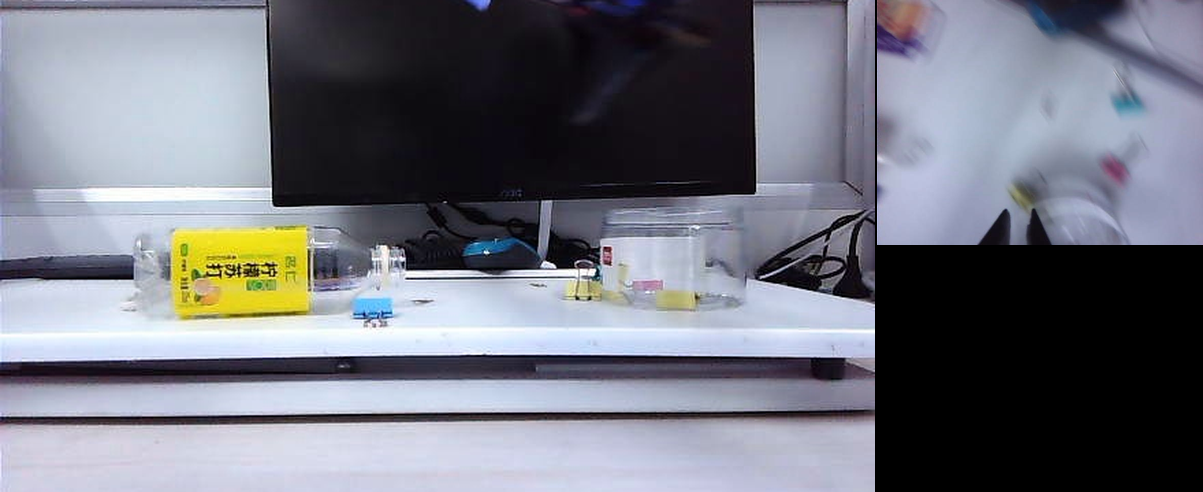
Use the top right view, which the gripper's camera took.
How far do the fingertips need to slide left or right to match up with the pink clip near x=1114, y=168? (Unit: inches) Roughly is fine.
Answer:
Maybe 3 inches right.
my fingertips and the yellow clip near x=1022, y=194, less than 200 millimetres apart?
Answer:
yes
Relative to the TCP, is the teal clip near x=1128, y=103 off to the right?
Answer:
yes
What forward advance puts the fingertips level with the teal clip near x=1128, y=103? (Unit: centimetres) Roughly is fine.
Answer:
Approximately 15 centimetres.
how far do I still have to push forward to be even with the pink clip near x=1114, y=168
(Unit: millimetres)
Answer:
Still 108 millimetres.
